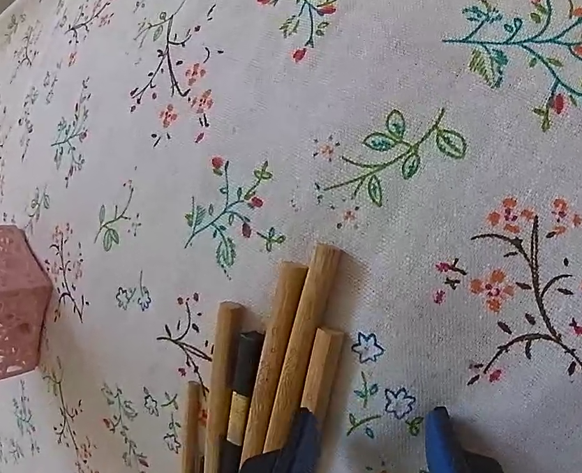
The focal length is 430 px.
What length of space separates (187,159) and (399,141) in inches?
3.24

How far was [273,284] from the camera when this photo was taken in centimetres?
13.8

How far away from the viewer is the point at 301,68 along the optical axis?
137mm

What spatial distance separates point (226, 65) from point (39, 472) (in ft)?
0.997

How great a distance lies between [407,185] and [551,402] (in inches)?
2.85

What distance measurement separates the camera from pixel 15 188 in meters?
0.257

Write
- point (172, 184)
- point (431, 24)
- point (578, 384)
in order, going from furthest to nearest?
point (172, 184) → point (431, 24) → point (578, 384)

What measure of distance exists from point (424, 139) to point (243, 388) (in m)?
0.097

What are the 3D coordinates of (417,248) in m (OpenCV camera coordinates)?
(0.034, 0.003, 0.114)

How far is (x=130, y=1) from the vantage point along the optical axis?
0.651 feet

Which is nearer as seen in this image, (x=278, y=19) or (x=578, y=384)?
(x=578, y=384)

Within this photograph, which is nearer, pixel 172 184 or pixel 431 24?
pixel 431 24

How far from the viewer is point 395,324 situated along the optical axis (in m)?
0.117

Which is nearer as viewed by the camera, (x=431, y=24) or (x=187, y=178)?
(x=431, y=24)

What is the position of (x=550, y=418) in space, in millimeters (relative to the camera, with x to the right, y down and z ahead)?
(68, 47, 91)

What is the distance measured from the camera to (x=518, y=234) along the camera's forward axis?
10.0 cm

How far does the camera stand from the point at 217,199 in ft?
0.499

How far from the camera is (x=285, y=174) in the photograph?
0.452ft

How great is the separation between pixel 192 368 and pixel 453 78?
134 mm

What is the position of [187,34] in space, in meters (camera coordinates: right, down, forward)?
(-0.048, -0.088, 0.169)

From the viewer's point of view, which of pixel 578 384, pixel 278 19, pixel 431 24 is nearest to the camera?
pixel 578 384

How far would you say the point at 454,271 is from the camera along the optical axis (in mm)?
109

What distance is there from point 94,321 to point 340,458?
0.136 meters
